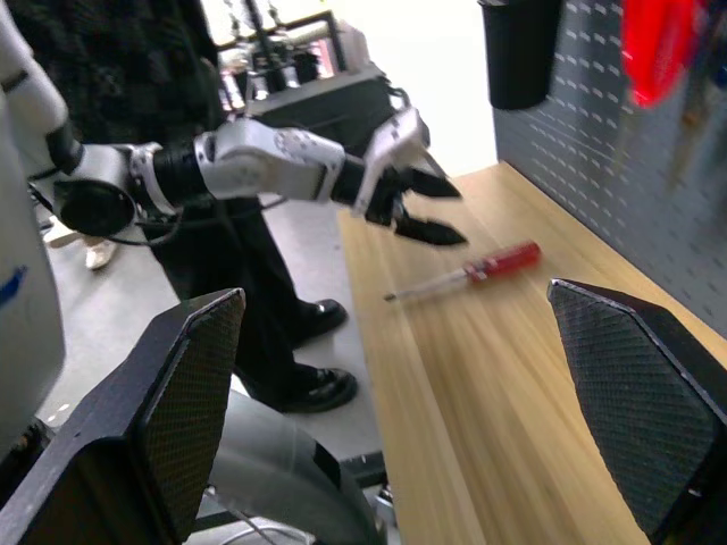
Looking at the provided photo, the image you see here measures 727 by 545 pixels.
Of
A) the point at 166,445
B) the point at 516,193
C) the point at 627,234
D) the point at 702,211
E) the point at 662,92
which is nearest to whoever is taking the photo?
the point at 166,445

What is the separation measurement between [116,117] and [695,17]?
762mm

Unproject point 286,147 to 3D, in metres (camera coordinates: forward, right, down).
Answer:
(0.403, -0.061, -0.112)

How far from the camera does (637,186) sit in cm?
41.3

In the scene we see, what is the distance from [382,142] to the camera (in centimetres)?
39.6

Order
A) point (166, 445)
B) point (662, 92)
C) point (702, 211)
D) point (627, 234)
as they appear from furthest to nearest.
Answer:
point (627, 234) → point (702, 211) → point (662, 92) → point (166, 445)

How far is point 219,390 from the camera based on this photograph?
8.5 centimetres

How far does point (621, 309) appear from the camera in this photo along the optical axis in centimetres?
7.7

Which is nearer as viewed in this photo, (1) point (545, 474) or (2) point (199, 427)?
(2) point (199, 427)

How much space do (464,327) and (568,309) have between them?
35.2cm

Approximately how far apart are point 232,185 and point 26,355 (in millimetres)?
210

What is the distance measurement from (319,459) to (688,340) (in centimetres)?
49.5

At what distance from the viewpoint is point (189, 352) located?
0.071 metres

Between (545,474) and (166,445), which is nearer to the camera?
(166,445)

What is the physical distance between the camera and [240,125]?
15.80 inches

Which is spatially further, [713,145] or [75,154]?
[75,154]

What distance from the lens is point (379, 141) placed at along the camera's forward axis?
1.316ft

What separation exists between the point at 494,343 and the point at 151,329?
376mm

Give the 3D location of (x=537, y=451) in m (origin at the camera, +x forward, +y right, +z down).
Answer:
(0.317, 0.130, 0.127)

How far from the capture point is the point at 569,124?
0.507m

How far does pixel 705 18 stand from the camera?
0.255 metres

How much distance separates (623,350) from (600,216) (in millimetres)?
484

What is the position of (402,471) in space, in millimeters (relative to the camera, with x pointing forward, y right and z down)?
(331, 35, 147)
